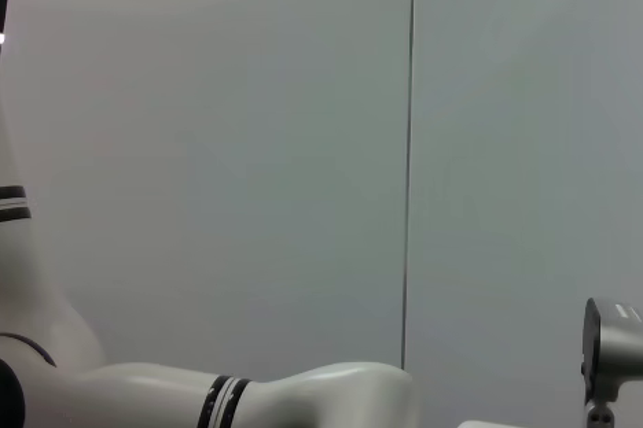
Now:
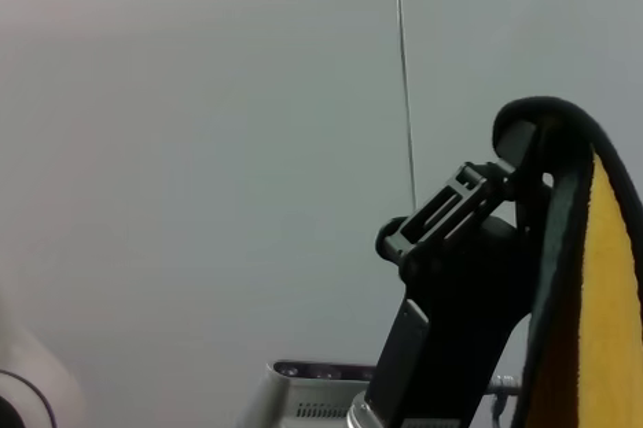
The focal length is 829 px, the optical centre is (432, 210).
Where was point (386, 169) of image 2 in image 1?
[382, 159]
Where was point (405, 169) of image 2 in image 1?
[399, 161]
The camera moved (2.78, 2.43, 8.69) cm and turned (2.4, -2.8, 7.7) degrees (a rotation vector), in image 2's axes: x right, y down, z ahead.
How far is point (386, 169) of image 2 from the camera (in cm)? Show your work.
Match in image 1: (382, 159)
Lens distortion: small
Without the rotation = (382, 159) rotated by (-2.4, 2.8, -7.7) degrees = (418, 198)
Shift in x = 418 - 386 = 32 px
Pixels from centre = 418 - 432 = -14 px
Depth = (focal length * move right - pixels from centre * move ahead) / shift = (829 * 2.78 - (-14) * 8.69) / 32 = (2304.62 - (-121.66)) / 32 = 2426.28 / 32 = 75.8 cm
